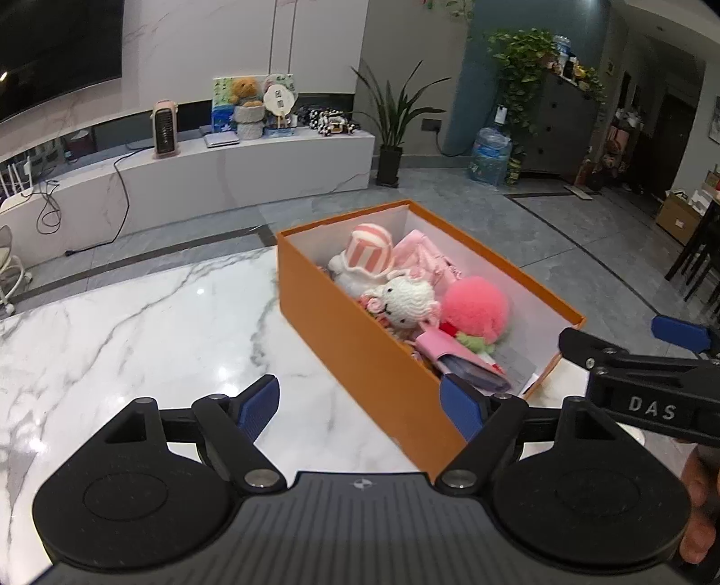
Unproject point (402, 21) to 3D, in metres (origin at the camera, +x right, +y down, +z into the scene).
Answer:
(0.233, -1.577, 1.401)

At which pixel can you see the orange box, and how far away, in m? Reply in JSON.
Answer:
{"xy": [360, 356], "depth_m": 0.307}

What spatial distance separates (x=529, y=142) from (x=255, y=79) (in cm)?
193.6

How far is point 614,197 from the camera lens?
9.719ft

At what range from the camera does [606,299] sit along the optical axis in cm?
130.4

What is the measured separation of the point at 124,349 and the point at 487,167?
7.417 ft

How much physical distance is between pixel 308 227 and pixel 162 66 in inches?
55.57

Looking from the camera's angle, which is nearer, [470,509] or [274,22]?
[470,509]

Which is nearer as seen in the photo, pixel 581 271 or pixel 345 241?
pixel 345 241

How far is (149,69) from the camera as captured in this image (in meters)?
0.995

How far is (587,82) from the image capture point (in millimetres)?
2042

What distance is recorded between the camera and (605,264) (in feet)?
5.205

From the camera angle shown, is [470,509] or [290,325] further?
[290,325]

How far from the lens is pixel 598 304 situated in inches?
49.70

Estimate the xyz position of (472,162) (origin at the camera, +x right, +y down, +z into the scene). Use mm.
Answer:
(768, -962, 2113)

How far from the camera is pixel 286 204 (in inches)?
60.33

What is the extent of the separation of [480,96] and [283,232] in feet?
7.674

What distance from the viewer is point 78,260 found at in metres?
1.048
